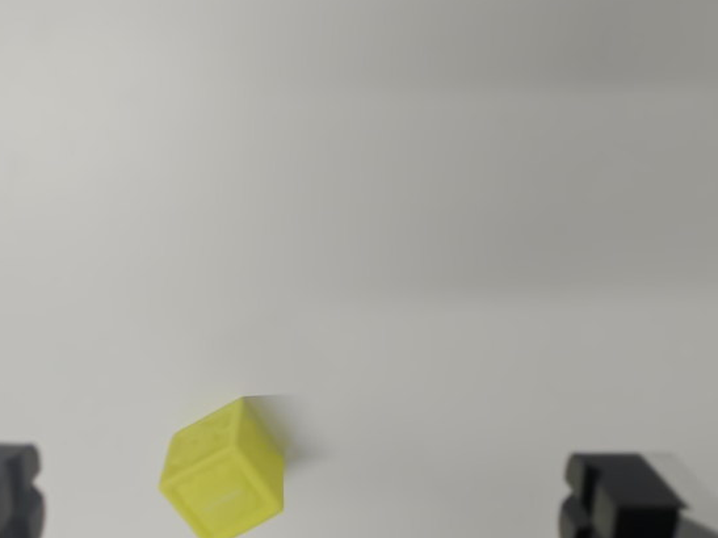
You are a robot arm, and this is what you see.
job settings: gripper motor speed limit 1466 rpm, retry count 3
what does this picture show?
a small yellow cube sits on a plain light grey surface, with dark gripper parts poking in at the bottom corners.
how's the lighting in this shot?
soft and dim, with faint shadows
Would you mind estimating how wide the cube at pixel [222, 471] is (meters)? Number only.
0.073
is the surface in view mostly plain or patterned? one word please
plain
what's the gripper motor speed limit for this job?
the gripper motor speed limit is 1466 rpm.
